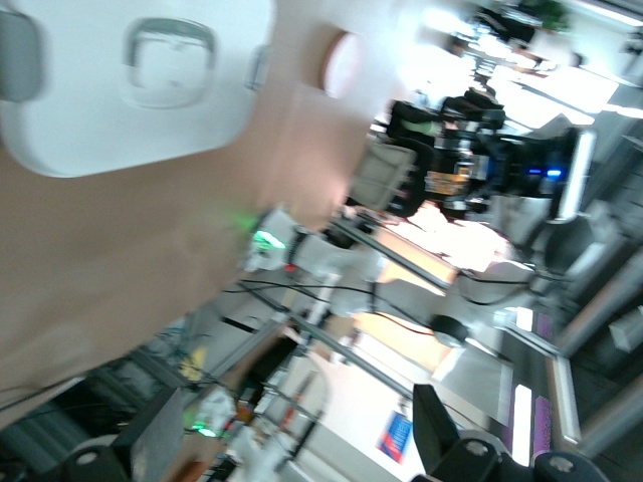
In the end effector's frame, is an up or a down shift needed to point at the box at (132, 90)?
up
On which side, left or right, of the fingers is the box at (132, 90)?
left
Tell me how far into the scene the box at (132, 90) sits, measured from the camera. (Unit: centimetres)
40 cm
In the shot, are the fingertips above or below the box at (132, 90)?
below
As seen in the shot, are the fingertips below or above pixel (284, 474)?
above
